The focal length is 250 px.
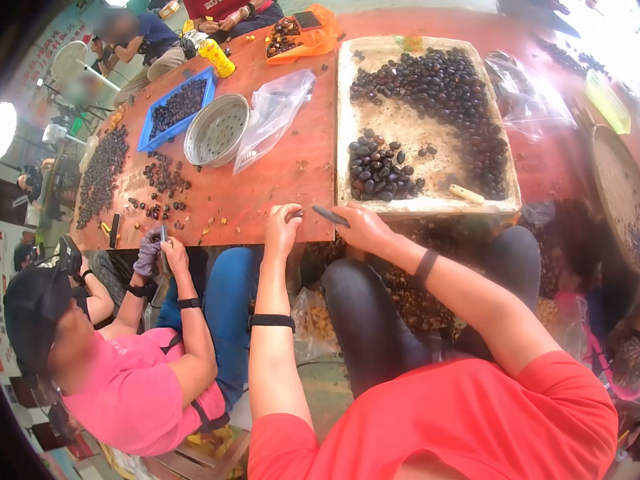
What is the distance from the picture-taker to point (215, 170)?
26.08 inches

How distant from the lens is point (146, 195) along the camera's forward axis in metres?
0.754

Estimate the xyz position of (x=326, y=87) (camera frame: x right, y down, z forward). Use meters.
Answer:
(0.007, -0.442, 0.614)

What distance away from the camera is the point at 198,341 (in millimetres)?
498

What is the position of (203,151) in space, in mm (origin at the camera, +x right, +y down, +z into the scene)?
(-373, -273, 677)

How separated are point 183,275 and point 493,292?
0.653m

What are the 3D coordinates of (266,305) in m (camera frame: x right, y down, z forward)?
(-0.102, 0.122, 0.444)

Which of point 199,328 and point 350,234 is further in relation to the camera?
point 199,328

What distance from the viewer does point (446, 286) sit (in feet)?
1.095

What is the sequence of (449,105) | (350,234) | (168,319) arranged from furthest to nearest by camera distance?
(168,319), (449,105), (350,234)

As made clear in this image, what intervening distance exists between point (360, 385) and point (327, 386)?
0.547 metres

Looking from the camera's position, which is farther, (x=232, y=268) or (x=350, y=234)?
(x=232, y=268)

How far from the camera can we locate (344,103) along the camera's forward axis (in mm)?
578

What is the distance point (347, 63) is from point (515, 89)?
0.509 meters

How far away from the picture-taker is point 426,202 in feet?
1.628

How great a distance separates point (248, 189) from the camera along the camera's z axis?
24.59 inches

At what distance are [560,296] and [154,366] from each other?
4.552ft

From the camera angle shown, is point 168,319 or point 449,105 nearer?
point 449,105

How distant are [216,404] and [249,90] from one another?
0.979m

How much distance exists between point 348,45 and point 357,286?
0.722 meters

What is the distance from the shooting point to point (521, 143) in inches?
19.05

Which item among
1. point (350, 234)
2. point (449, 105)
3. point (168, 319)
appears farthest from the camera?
point (168, 319)

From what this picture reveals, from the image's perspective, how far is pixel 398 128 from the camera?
0.552m
